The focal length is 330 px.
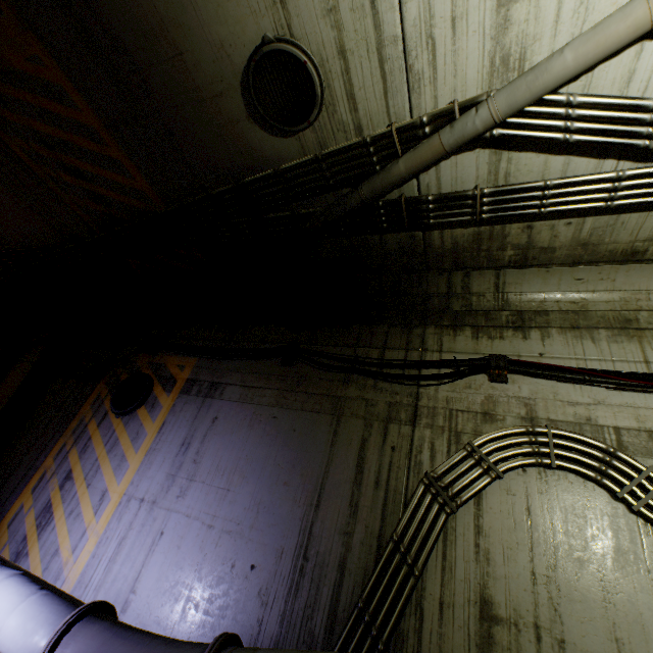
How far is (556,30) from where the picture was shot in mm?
2596

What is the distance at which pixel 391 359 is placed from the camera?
4668 mm

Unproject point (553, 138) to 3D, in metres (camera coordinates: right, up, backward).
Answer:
(2.12, 1.76, -3.05)

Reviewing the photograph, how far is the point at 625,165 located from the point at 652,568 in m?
3.65

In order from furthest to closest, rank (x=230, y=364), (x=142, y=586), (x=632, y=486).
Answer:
(x=230, y=364) → (x=142, y=586) → (x=632, y=486)

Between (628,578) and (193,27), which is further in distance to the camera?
(193,27)

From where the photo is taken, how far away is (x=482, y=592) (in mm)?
2959

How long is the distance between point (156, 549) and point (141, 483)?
100cm

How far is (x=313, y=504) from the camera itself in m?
3.84

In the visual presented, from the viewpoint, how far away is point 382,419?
4.21 meters

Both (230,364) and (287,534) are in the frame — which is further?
(230,364)

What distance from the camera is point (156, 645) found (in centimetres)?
253

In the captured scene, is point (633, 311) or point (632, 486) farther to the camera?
point (633, 311)

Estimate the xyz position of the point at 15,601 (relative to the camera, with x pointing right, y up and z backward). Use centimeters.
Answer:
(-284, -251, -298)

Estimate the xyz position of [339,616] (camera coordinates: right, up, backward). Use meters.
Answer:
(0.12, -2.81, -3.16)

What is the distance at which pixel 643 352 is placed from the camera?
376cm

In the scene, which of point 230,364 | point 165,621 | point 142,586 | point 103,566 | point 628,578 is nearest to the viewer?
point 628,578

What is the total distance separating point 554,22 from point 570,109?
2.19 ft

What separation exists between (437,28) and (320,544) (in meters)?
5.07

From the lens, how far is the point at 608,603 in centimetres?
269

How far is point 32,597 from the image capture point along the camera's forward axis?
3004 millimetres

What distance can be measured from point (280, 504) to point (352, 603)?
1250mm

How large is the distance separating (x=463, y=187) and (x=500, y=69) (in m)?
1.12
